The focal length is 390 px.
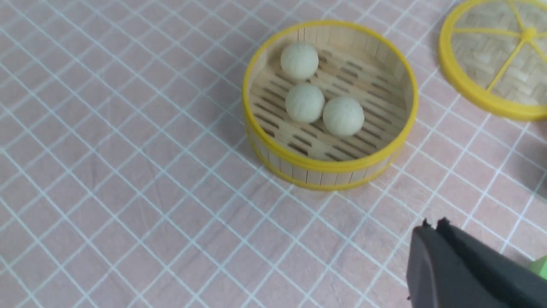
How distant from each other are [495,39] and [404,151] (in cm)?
22.2

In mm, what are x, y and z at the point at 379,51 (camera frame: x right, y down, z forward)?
(133, -149, 530)

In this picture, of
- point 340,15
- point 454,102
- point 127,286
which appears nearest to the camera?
point 127,286

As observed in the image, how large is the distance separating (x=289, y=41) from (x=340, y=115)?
0.144m

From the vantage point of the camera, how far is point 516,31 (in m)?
0.569

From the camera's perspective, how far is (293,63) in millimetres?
516

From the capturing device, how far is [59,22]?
25.99 inches

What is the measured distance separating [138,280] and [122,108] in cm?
25.4

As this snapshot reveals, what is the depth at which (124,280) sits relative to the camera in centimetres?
45.2

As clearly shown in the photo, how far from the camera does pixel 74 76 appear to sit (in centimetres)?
60.2

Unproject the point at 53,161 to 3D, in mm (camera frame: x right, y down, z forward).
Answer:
(-310, 1, 531)

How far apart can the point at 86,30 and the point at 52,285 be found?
41.5cm

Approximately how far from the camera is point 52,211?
496 mm

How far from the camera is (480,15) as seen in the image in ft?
1.958

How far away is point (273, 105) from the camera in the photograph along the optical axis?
0.525m

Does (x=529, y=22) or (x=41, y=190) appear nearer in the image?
(x=41, y=190)

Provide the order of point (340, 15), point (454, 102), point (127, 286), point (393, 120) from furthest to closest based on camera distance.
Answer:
point (340, 15), point (454, 102), point (393, 120), point (127, 286)

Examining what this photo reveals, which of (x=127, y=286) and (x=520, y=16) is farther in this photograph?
(x=520, y=16)

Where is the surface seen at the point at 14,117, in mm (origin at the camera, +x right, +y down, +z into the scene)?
(-391, -64, 569)

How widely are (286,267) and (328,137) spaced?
0.170 m

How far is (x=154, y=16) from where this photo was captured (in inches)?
25.85

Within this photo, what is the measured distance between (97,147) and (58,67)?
0.176 m

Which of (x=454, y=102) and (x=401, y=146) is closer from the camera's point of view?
(x=401, y=146)
